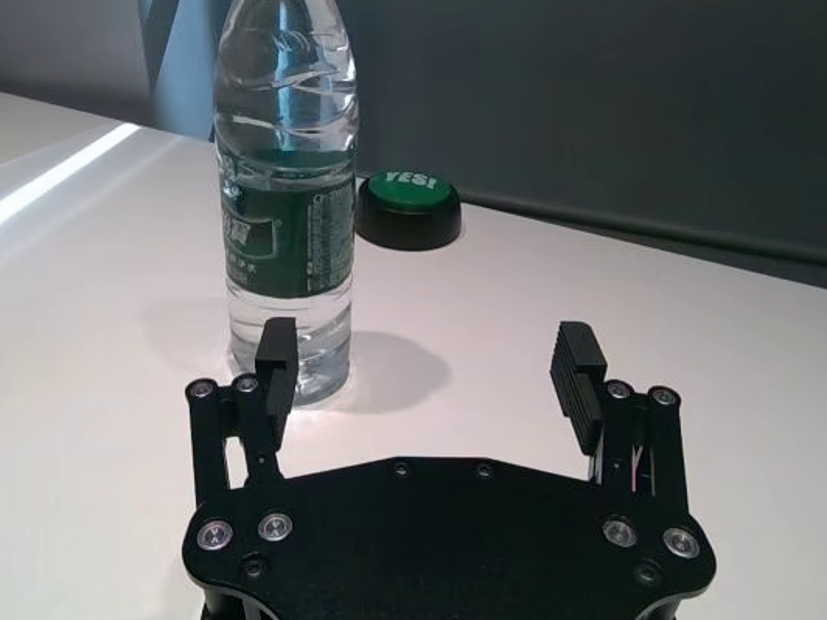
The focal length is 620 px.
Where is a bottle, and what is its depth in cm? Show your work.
Pixel: (286, 176)
Edge pixels: (216, 149), (355, 149)
Size in the image = 355 - 216 = 139 px
Actual size ≈ 5.7 cm
Depth = focal length × actual size / size in the image = 620 × 5.7 / 139 = 25.4 cm
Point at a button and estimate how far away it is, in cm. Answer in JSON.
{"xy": [411, 205], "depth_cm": 45.0}
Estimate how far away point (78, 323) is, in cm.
36.2
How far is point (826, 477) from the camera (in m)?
0.296
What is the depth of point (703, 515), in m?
0.272
